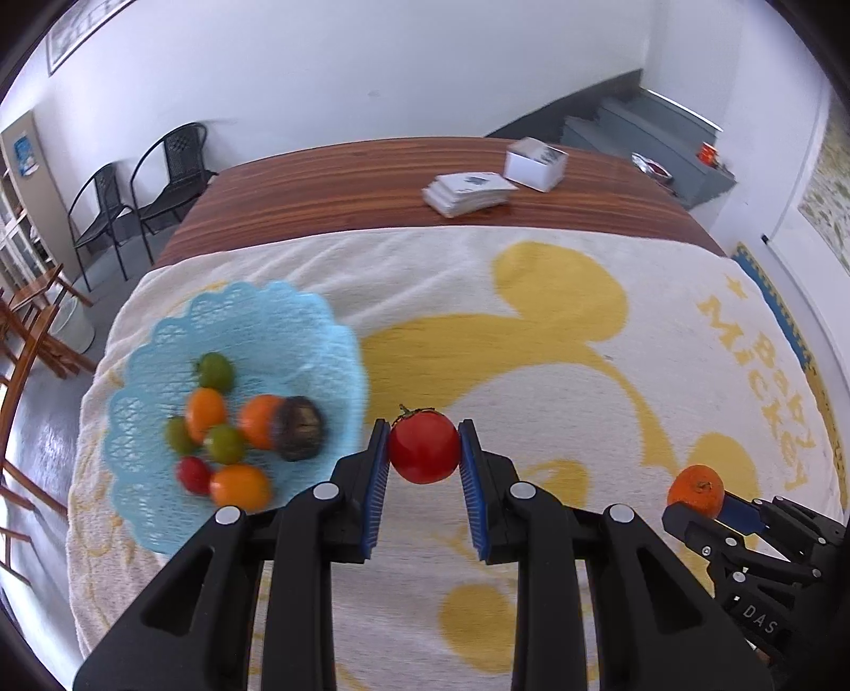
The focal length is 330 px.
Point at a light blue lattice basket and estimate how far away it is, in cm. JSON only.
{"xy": [285, 344], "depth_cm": 24.4}
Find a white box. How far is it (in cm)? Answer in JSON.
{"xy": [532, 164], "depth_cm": 41.7}
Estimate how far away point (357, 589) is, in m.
0.16
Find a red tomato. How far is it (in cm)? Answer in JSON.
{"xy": [423, 437], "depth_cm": 10.7}
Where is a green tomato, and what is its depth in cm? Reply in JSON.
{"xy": [213, 368], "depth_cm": 21.7}
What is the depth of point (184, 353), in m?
0.23
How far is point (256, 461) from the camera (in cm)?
19.7
